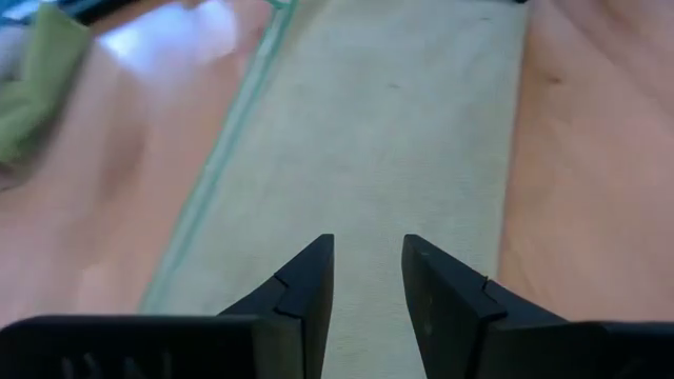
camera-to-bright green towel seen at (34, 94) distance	0.34 m
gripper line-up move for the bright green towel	0.32 m left, 0.03 m up
